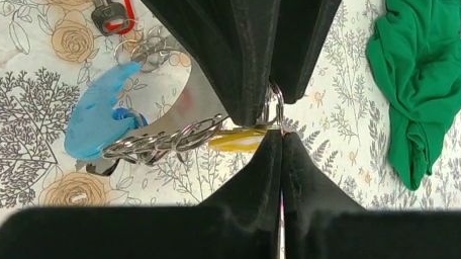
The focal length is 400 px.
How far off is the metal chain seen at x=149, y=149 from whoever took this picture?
18.1 centimeters.
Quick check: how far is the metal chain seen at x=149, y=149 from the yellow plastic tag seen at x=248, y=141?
5.4 centimeters.
